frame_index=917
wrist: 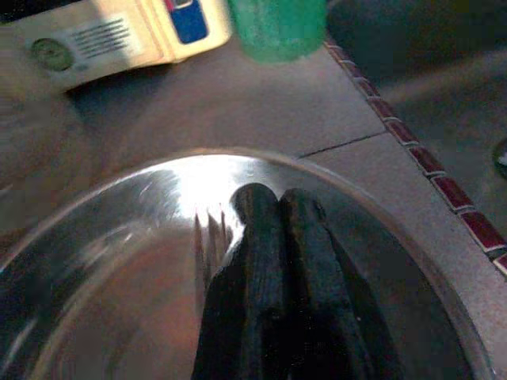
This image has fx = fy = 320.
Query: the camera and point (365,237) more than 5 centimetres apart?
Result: Yes.
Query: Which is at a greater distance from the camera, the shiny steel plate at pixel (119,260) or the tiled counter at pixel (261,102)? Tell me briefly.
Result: My answer is the tiled counter.
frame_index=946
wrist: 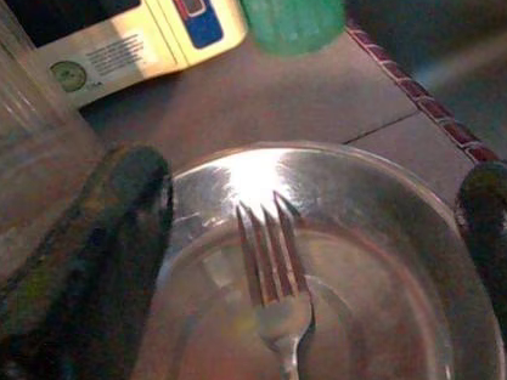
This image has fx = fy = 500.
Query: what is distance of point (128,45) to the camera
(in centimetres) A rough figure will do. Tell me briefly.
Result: Maybe 27 centimetres.
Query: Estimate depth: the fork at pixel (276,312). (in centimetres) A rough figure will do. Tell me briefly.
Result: 20 centimetres from the camera.
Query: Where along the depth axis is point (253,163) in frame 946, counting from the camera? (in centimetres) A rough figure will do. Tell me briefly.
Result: Looks like 22 centimetres.
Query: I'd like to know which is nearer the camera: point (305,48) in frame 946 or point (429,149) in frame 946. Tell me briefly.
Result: Point (429,149) in frame 946, it seems.
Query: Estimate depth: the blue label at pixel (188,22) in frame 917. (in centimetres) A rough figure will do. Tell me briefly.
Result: Depth: 19 centimetres.
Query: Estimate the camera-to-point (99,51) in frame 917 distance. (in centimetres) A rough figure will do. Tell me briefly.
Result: Estimated at 19 centimetres.
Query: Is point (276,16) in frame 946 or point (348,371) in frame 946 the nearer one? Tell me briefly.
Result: Point (348,371) in frame 946 is closest.
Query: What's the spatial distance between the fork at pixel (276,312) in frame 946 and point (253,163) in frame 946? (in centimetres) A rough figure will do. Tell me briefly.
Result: It's about 6 centimetres.
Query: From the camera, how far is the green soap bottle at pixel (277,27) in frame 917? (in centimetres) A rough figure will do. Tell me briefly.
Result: I'd estimate 20 centimetres.
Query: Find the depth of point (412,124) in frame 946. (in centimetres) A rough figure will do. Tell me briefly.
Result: 24 centimetres.
